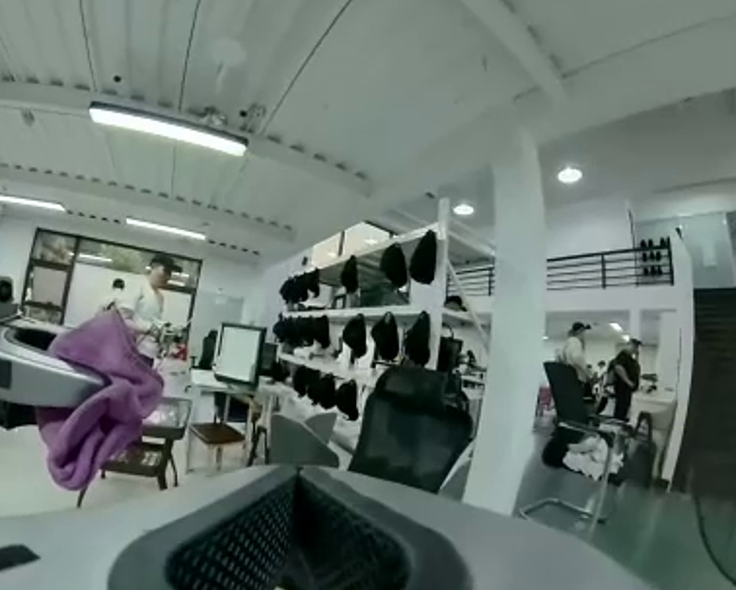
* **farthest of the point at (x=413, y=413) and the point at (x=203, y=468):** The point at (x=203, y=468).
* **camera-to-point at (x=324, y=347) distance:** 7.4 feet.
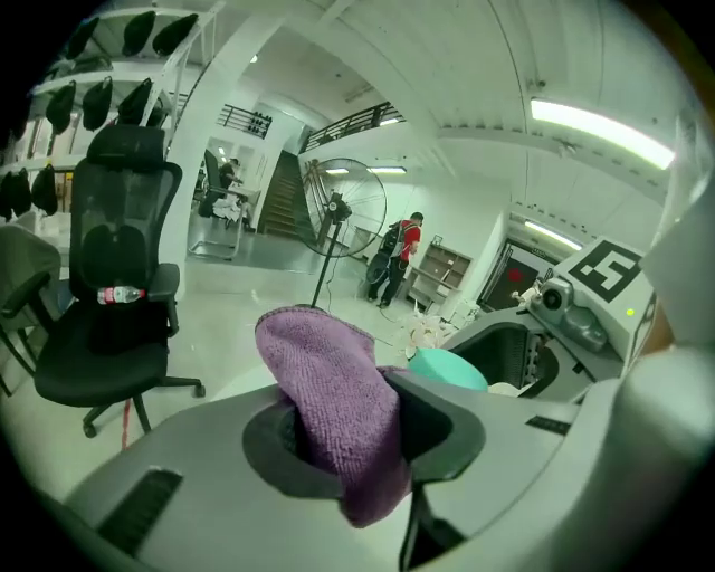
* **farthest of the point at (x=440, y=253) and the point at (x=211, y=305):** The point at (x=440, y=253).
* **camera-to-point at (x=249, y=276) distance:** 5.0 feet.
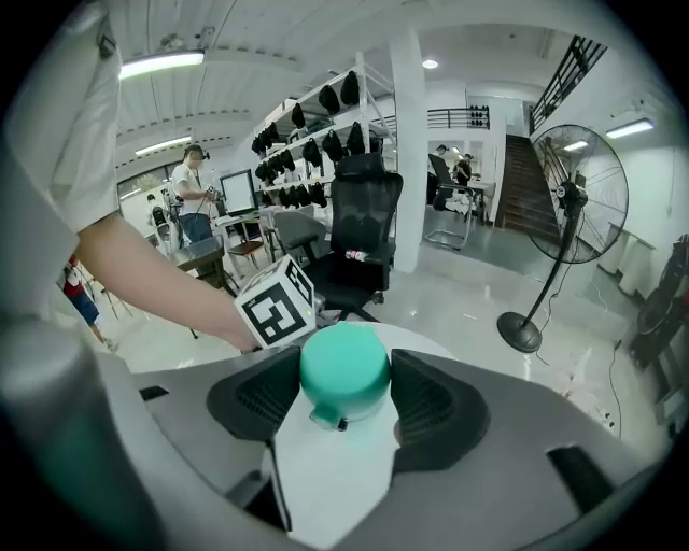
* **farthest of the point at (x=209, y=341) and the point at (x=360, y=389):** The point at (x=209, y=341).
* **camera-to-point at (x=325, y=291) distance:** 2.7 feet.
